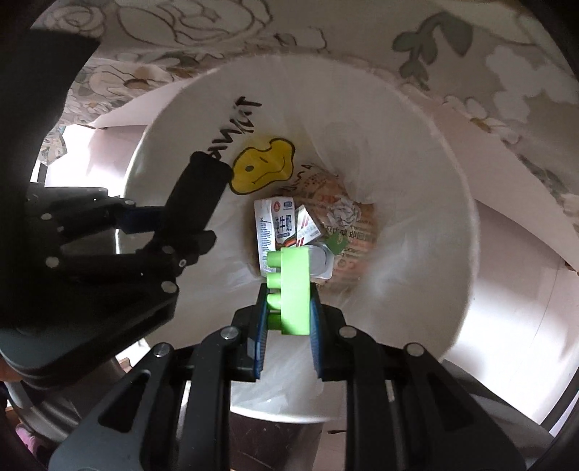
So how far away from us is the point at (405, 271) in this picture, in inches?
6.6
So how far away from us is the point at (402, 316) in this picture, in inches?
5.6
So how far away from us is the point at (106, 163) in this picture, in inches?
24.6
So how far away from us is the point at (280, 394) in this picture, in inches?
5.2
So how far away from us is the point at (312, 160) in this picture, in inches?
10.5
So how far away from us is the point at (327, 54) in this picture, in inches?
3.5
